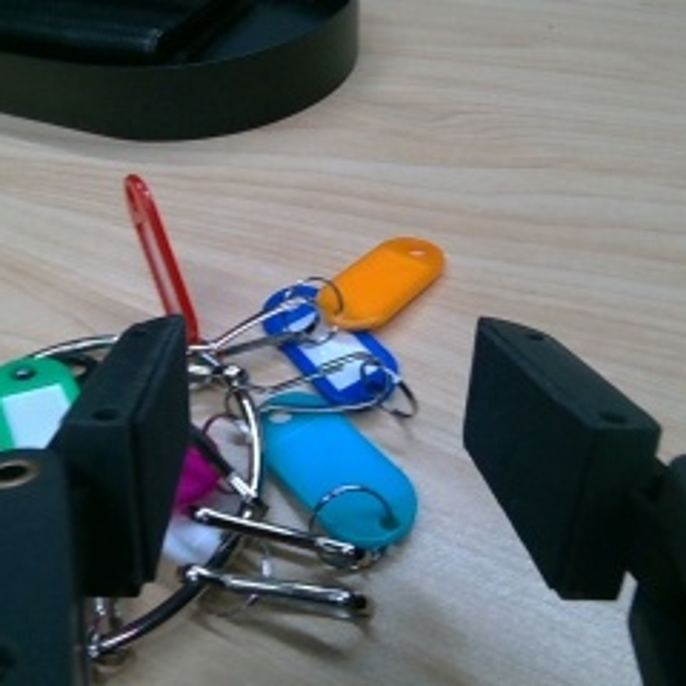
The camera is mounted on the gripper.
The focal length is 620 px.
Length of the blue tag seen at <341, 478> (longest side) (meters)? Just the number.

0.041

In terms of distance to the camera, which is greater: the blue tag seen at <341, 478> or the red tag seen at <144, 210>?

red tag

